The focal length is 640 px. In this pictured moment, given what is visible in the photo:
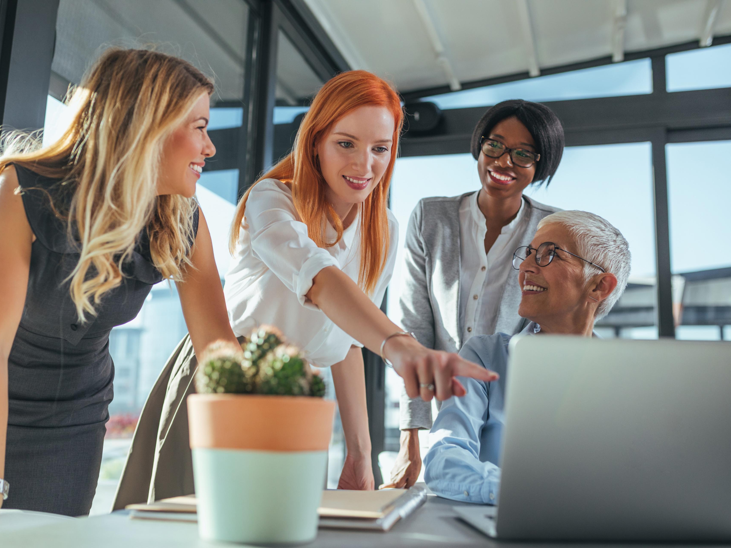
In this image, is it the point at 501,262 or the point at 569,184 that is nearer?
the point at 501,262

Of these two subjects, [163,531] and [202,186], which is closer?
[163,531]

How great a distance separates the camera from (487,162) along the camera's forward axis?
2012 mm

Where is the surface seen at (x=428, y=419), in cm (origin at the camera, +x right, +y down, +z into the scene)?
(17, 39, 173)

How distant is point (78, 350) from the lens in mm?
1183

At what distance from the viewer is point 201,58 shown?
248cm

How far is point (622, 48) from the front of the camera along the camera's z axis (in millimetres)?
3675

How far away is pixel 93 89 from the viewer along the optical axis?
110cm

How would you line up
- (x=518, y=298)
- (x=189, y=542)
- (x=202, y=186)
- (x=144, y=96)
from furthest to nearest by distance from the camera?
(x=202, y=186) > (x=518, y=298) > (x=144, y=96) > (x=189, y=542)

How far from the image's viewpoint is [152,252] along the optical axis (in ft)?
3.67

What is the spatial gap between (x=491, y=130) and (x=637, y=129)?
1974 mm

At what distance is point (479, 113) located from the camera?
3902 millimetres

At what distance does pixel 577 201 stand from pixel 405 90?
129cm

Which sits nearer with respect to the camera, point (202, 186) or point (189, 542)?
point (189, 542)

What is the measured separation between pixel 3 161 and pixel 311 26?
2.51m

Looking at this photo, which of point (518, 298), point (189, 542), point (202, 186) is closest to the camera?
point (189, 542)

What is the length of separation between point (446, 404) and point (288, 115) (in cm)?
235

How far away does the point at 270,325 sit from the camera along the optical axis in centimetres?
140

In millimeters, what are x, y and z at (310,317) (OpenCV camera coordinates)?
(-120, 96, 1403)

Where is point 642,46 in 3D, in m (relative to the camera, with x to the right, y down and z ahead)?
(1.60, -1.31, 3.72)

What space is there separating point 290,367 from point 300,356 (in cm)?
3

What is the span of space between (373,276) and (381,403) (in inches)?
96.4

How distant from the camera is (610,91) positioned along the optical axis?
3.75 metres
